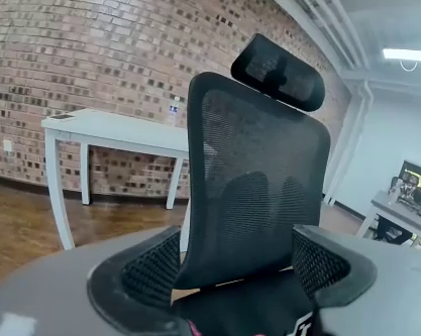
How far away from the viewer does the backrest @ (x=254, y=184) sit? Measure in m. 0.358
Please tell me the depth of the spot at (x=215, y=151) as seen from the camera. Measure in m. 0.327
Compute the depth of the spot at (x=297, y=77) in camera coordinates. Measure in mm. 386
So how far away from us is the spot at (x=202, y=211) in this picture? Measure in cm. 31.4
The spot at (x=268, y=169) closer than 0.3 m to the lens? Nope
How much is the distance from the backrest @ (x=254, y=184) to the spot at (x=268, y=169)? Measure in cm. 5.8
